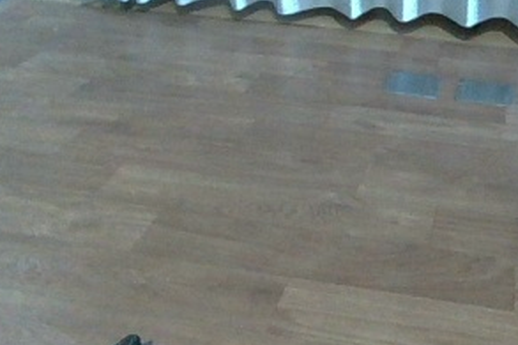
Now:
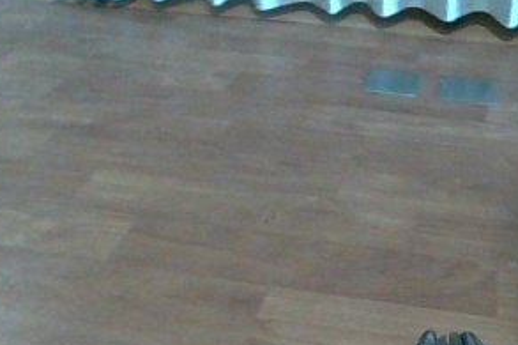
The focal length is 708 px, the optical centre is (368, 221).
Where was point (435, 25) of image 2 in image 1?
[455, 30]
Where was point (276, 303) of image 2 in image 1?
[297, 293]
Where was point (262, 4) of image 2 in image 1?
[284, 8]
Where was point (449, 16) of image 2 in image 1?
[469, 22]
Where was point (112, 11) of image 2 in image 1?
[137, 14]
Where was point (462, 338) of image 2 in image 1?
on the gripper
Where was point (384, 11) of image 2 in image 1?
[404, 16]
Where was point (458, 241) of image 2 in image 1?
[477, 237]
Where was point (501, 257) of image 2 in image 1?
out of view
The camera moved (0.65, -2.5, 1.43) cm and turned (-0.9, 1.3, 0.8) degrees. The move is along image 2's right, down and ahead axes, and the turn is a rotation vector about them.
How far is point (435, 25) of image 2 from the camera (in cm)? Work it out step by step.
Same point in image 1: (455, 30)
Lens distortion: small
Corrected for the turn = (455, 30) rotated by (0.9, -1.3, -0.8) degrees = (436, 17)
Disparity in y = 17 - 25 = -8 px, too small to triangulate
Depth ≈ 205.9 cm
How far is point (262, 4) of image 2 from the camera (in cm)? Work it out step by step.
Same point in image 1: (284, 8)
Lens distortion: small
Corrected for the turn = (284, 8) rotated by (0.9, -1.3, -0.8) degrees = (264, -4)
Disparity in y = -4 - 4 = -8 px, too small to triangulate
Depth ≈ 204.8 cm
